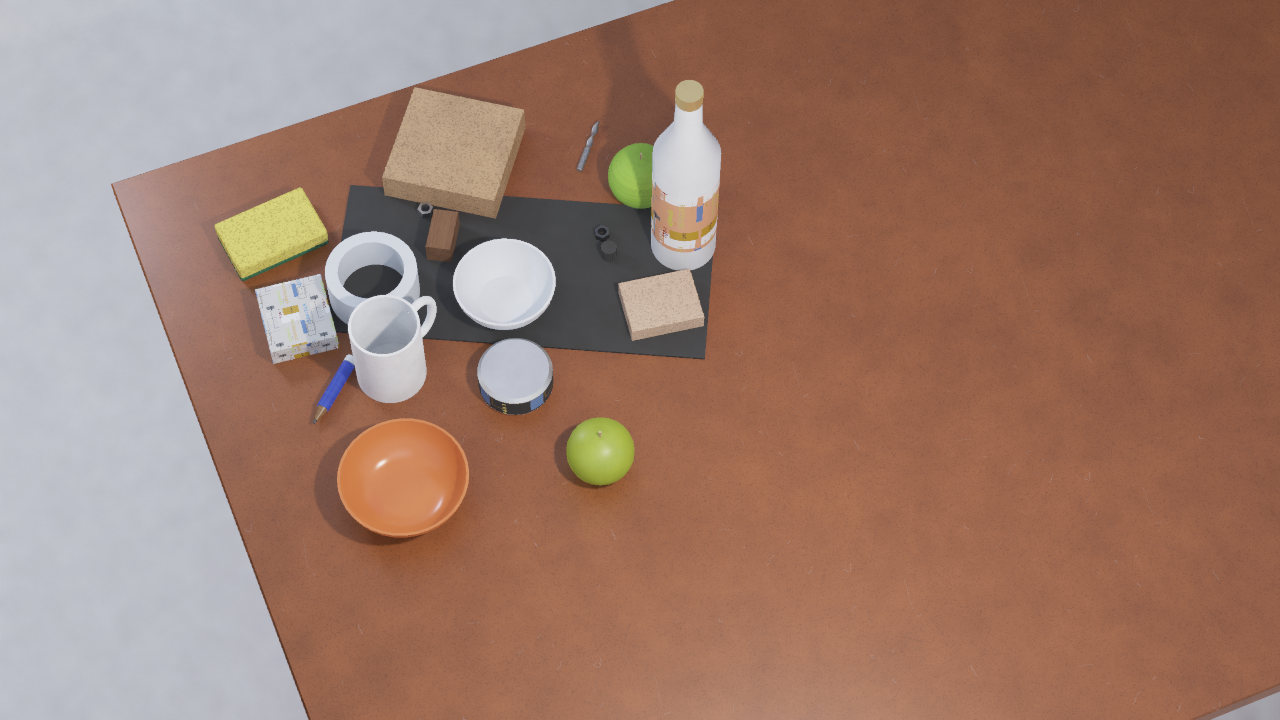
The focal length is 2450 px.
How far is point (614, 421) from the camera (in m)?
2.69
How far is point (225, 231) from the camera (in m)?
2.85
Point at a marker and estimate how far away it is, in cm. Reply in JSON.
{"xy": [334, 387], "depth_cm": 276.0}
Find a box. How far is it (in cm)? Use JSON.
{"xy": [661, 304], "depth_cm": 280.5}
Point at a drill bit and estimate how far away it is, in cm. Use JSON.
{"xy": [587, 148], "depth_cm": 293.3}
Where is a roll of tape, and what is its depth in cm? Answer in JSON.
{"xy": [365, 255], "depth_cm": 283.6}
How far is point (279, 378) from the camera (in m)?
2.78
